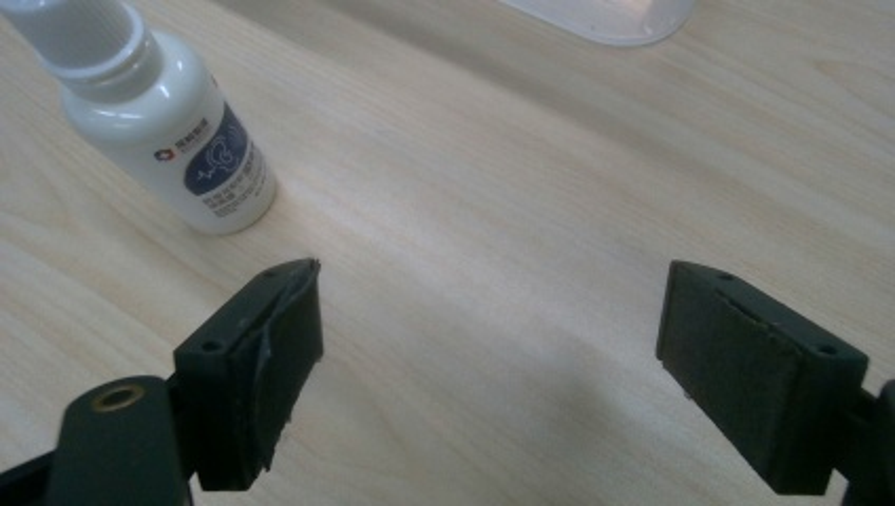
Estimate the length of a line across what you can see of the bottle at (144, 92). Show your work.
Physical size ≈ 3.0 cm
Edge pixels: (97, 149), (185, 44)
Apparent size = √((185 − 97)² + (149 − 44)²) = 137 px
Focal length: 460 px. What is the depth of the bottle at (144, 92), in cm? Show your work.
Depth = focal length × physical size ÷ apparent size = 460 × 3.0 ÷ 137 = 10.1 cm
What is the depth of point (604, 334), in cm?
12.9
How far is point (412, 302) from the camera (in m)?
0.132
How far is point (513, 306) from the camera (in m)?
0.132
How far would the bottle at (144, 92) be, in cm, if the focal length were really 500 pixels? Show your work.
Depth = focal length × physical size ÷ apparent size = 500 × 3.0 ÷ 137 = 10.9 cm
